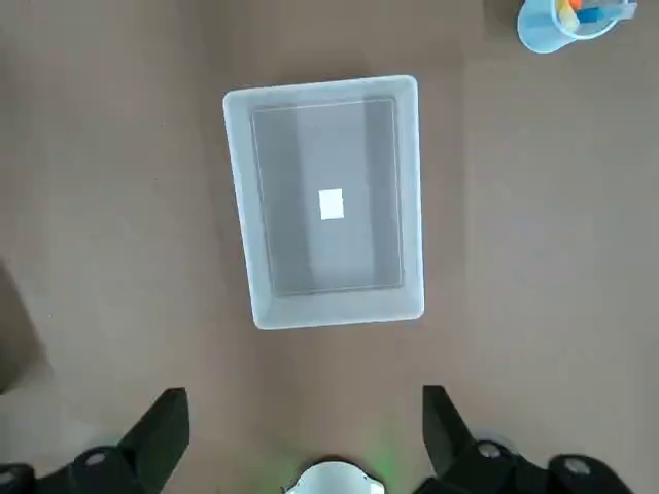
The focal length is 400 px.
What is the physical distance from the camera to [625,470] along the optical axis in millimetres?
723

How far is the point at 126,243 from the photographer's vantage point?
63.2 centimetres

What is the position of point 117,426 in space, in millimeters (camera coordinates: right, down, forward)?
(-387, 323, 718)

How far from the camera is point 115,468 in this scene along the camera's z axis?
0.096 meters

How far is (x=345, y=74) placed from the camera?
56.4cm

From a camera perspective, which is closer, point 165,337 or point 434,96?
point 434,96

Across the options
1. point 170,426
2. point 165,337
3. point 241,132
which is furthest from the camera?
point 165,337

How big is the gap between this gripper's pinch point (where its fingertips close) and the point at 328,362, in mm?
540

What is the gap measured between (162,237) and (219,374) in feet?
0.832

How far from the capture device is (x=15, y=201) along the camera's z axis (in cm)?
61.7

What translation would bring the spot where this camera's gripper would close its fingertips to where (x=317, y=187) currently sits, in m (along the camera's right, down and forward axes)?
(-0.011, -0.147, 0.451)

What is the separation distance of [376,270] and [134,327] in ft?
1.366

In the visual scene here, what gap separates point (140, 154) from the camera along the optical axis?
1.958 ft

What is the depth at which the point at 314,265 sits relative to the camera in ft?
2.094

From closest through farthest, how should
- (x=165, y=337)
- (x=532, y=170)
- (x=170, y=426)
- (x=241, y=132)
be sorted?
1. (x=170, y=426)
2. (x=241, y=132)
3. (x=532, y=170)
4. (x=165, y=337)

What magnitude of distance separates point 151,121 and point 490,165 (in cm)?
50.6

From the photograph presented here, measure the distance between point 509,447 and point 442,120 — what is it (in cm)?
58.5

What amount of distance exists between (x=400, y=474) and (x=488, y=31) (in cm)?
75.0

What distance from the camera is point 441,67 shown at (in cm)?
56.0

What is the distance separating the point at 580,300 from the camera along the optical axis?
64.3 centimetres

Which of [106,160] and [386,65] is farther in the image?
[106,160]

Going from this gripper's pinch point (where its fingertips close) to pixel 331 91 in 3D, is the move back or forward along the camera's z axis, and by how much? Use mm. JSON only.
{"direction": "forward", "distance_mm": 356}

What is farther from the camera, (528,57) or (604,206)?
(604,206)

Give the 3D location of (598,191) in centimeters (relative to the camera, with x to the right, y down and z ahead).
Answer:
(40.6, -8.6, 59.9)

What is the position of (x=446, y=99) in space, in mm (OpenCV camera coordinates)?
(166, -215, 570)

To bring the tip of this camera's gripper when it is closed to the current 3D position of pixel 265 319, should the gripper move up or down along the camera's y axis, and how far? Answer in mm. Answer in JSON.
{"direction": "down", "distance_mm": 47}

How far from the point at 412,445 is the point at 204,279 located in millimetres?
472
